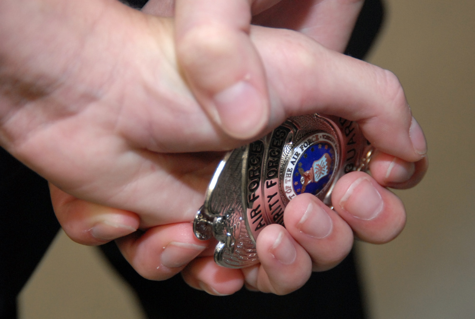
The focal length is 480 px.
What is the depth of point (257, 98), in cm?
9.3
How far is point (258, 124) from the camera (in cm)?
9.4
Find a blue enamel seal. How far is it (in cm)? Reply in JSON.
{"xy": [310, 165], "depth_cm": 12.5}
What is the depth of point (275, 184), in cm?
11.9
